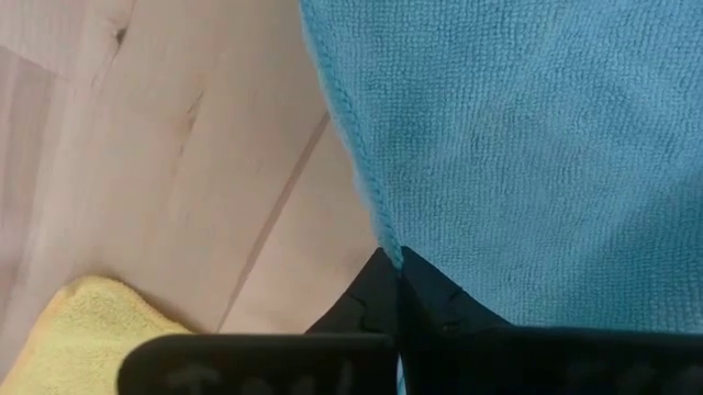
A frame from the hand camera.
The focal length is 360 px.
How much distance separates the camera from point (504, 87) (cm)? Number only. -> 11.5
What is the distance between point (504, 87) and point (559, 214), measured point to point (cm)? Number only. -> 5.0
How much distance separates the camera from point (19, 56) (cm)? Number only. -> 12.8
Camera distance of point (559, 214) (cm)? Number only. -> 12.7
